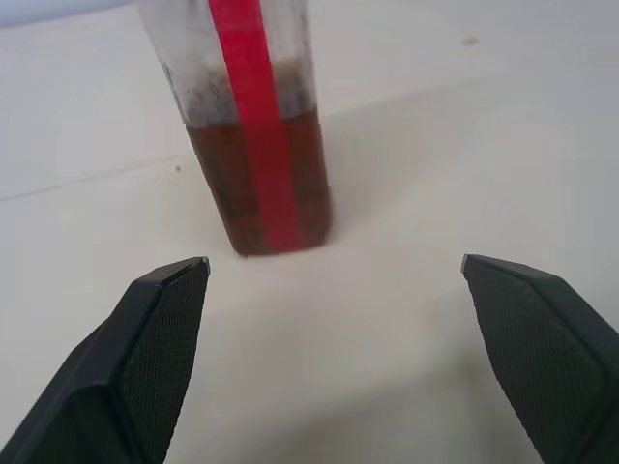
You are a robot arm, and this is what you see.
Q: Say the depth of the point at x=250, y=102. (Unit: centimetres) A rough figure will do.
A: 12 centimeters
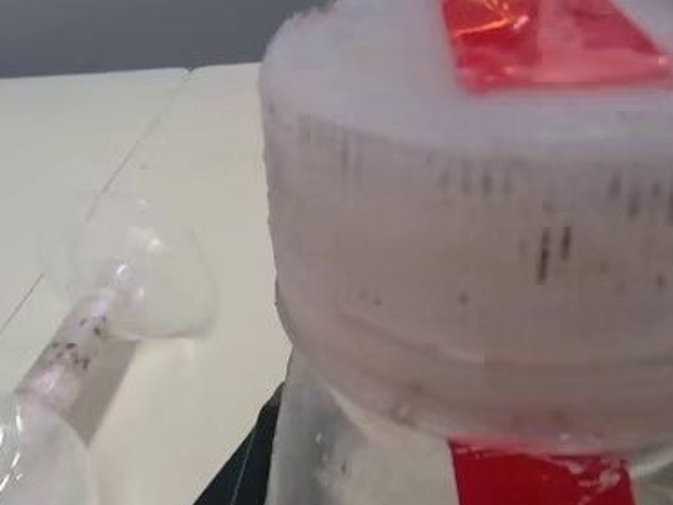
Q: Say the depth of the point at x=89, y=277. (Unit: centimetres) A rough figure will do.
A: 37 centimeters
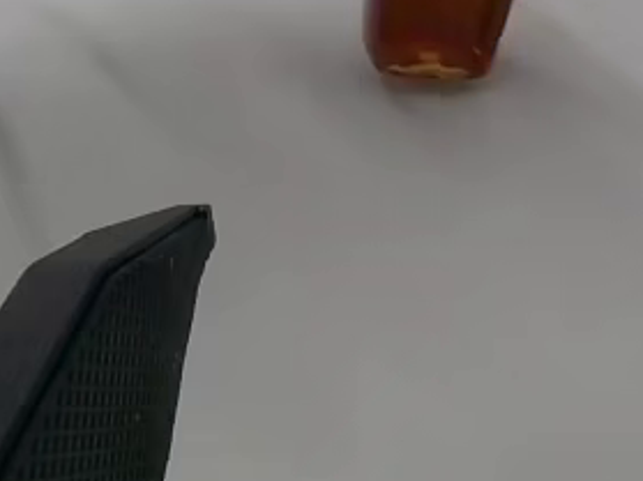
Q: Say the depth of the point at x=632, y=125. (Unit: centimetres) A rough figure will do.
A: 35 centimeters
